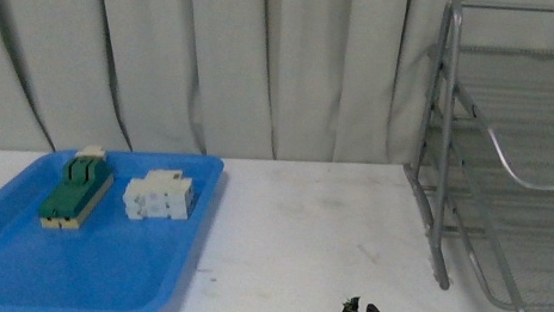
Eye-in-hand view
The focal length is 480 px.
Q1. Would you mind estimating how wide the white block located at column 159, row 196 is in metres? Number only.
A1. 0.082

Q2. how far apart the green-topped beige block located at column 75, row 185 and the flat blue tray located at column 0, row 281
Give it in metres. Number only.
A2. 0.159

